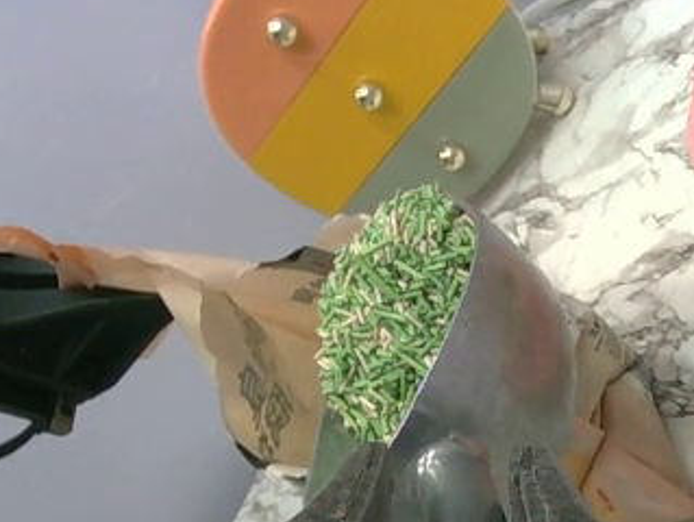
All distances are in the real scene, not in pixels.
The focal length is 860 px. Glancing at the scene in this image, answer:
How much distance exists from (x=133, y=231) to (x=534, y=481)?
0.780 meters

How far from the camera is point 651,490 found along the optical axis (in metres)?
0.348

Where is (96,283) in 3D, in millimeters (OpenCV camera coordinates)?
(-106, 11, 393)

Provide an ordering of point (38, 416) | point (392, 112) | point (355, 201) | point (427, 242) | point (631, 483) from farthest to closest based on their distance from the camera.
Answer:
point (355, 201) > point (392, 112) > point (38, 416) > point (631, 483) > point (427, 242)

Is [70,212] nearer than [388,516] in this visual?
No

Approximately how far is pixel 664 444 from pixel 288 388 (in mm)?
175

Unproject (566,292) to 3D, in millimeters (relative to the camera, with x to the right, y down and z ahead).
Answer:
(140, 20, 537)

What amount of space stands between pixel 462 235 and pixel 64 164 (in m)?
0.702

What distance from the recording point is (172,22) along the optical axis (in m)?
0.868

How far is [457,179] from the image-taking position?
0.682m

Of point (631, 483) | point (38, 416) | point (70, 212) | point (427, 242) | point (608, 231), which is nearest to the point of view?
point (427, 242)

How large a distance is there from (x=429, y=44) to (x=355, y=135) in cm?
8.9

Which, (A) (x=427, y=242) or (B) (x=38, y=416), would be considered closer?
(A) (x=427, y=242)

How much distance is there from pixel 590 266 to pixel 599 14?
0.934ft

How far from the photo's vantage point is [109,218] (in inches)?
33.65

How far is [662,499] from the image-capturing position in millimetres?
345

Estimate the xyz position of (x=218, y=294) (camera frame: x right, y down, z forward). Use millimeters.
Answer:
(-44, 12, 312)

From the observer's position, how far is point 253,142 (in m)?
0.678

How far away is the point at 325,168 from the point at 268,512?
0.322 m

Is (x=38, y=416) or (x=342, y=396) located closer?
(x=342, y=396)

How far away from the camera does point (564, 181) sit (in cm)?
61.6

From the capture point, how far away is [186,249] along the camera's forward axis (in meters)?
0.877

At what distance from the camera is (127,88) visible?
0.857 m
